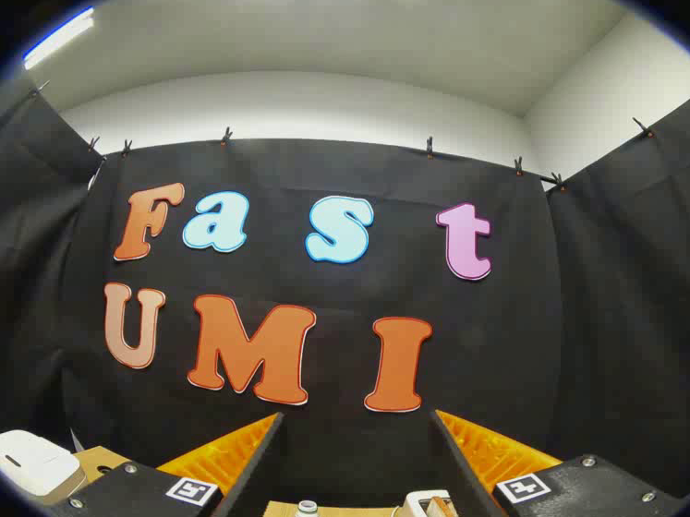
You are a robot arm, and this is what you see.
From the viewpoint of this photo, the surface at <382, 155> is 1.042 meters away.
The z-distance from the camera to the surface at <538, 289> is 0.856 meters.
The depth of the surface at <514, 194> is 1.040 meters.
